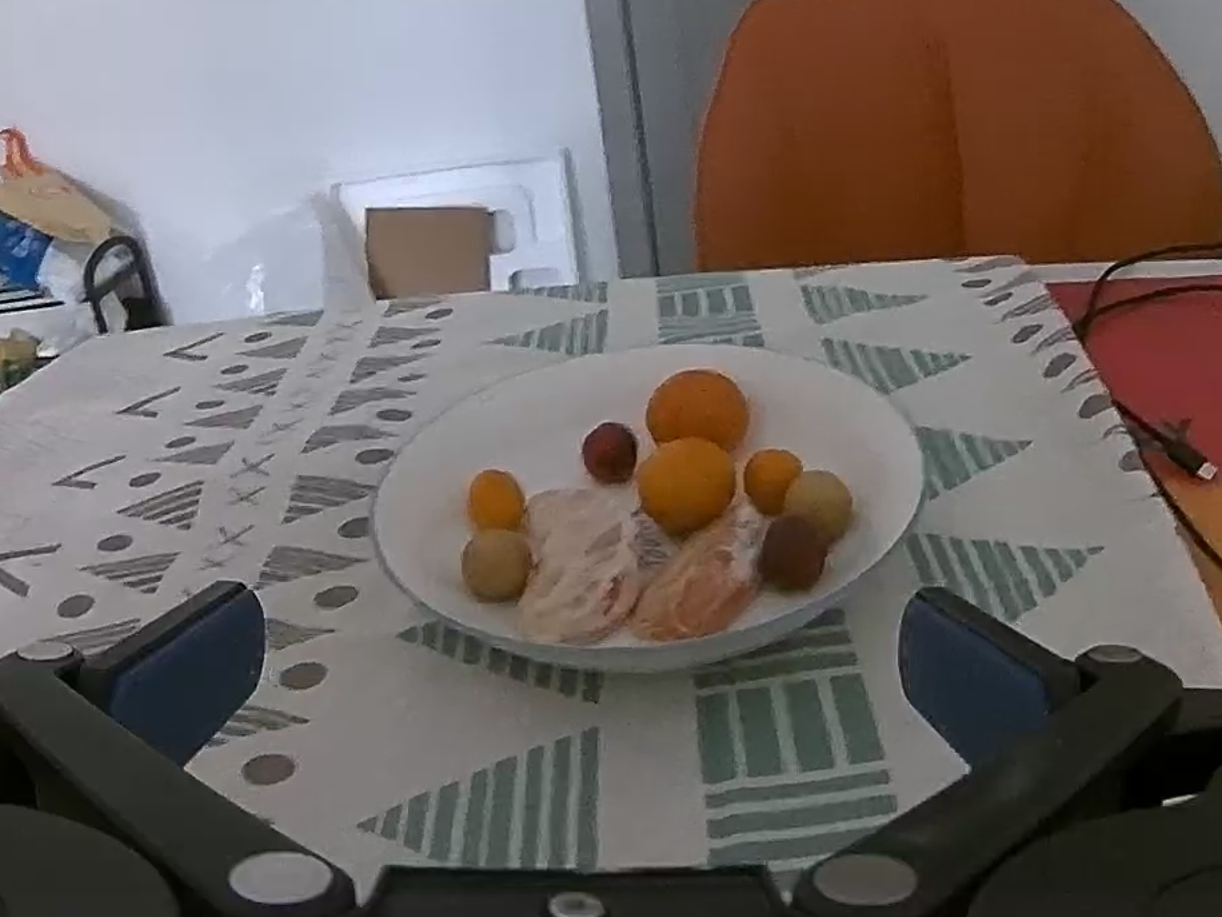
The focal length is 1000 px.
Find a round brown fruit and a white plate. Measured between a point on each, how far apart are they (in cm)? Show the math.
Round brown fruit: pixel (610, 450), depth ≈ 42.0 cm
White plate: pixel (528, 426), depth ≈ 44.0 cm
Gap in the image plane ≈ 3.6 cm
Depth gap = 44.0 − 42.0 = 2.0 cm
Straight-line distance = √(gap in the image plane² + depth gap²) = √(3.6² + 2.0²) = 4.1 cm
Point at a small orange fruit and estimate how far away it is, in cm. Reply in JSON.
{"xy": [773, 469], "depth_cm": 38.3}
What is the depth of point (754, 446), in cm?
41.9
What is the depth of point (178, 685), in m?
0.105
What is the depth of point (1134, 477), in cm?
34.8
